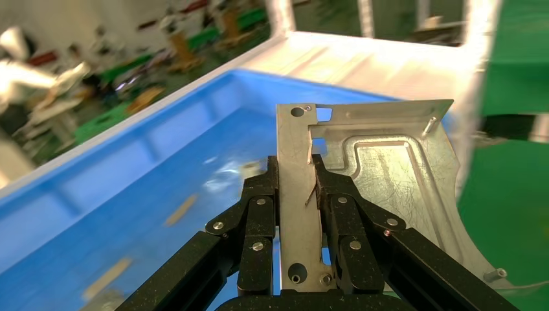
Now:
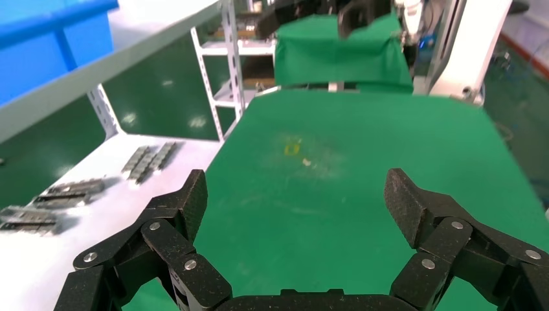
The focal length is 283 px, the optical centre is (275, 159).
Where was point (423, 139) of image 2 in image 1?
out of view
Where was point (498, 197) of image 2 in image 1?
out of view
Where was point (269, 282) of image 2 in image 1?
out of view
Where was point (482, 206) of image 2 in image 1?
out of view
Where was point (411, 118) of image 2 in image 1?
out of view
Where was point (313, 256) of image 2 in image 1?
out of view
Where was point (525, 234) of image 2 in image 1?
out of view
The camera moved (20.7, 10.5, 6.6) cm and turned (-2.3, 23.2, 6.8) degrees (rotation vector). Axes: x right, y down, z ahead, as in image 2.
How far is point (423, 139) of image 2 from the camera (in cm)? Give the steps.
Same point in image 1: out of view, so can't triangulate
Depth ≈ 68.6 cm
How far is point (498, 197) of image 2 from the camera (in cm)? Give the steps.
Same point in image 1: out of view, so can't triangulate
Depth ≈ 53.5 cm
